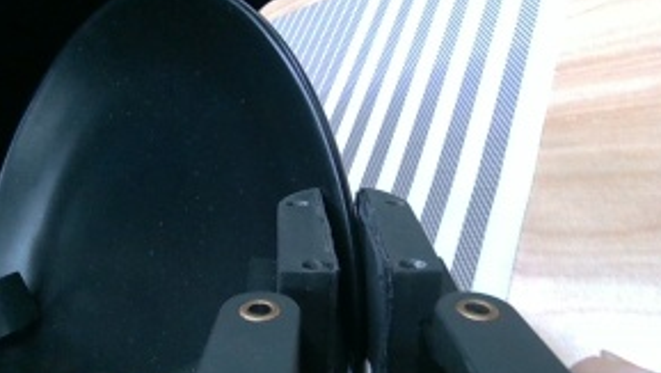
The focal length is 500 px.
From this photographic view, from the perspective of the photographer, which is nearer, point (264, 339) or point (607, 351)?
point (264, 339)

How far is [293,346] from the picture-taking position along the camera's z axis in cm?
6.1

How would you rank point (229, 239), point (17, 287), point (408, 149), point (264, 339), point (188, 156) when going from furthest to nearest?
point (408, 149) → point (17, 287) → point (188, 156) → point (229, 239) → point (264, 339)

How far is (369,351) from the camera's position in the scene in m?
0.085

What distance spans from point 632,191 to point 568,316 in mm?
54

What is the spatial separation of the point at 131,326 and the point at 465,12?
25.9 cm

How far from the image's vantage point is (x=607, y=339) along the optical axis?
169 millimetres

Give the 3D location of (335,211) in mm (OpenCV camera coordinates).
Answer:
(1, 5, 97)

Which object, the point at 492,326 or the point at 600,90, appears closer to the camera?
the point at 492,326

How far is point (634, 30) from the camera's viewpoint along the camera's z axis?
0.232 meters

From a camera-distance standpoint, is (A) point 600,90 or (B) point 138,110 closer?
(B) point 138,110

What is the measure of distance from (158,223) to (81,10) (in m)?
1.050

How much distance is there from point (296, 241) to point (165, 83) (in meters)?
0.122

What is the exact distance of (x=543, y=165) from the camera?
0.220 m

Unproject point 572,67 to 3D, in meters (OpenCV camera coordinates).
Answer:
(0.112, -0.055, 0.240)

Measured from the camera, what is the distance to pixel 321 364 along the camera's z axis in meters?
0.075

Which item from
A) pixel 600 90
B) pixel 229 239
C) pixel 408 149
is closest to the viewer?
pixel 229 239

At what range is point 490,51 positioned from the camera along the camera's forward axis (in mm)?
279

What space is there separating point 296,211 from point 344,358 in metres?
0.027

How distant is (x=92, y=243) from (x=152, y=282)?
0.041 meters

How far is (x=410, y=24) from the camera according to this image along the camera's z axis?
33.9 centimetres

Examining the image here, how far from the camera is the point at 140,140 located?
18.8 centimetres

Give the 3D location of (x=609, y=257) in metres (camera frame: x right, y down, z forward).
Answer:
(0.100, 0.026, 0.183)
